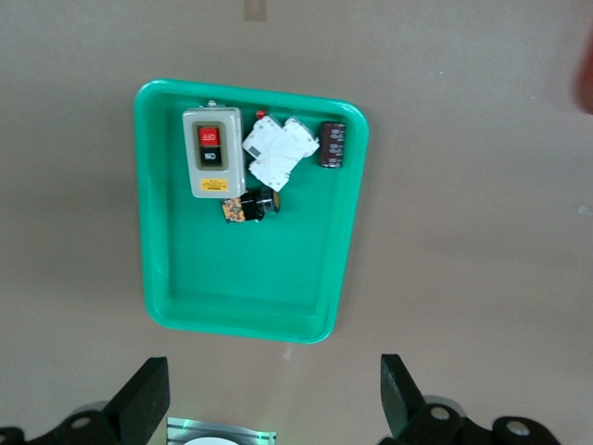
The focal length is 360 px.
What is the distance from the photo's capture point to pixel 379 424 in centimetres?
61.2

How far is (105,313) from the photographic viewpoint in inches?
21.26

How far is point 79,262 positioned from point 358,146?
1.370ft

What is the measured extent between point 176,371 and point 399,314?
1.203 feet

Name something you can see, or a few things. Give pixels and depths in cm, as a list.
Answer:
- grey switch box [211, 151]: 38.9 cm

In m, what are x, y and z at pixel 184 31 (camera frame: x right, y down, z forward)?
(-0.125, -0.213, 0.389)

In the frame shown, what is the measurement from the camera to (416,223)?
46.7cm

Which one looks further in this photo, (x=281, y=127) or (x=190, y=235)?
(x=190, y=235)

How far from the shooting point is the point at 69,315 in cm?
54.4

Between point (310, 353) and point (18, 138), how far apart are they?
49.0cm

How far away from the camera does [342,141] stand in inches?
15.88

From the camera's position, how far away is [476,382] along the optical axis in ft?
1.865

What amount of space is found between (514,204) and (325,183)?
0.794 ft

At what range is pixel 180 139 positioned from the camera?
43.3cm

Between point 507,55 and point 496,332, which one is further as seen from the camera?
point 496,332

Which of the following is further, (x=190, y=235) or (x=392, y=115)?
(x=190, y=235)

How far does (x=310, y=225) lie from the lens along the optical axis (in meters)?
0.472

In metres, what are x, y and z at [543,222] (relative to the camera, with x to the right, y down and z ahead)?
(0.315, -0.006, 0.460)
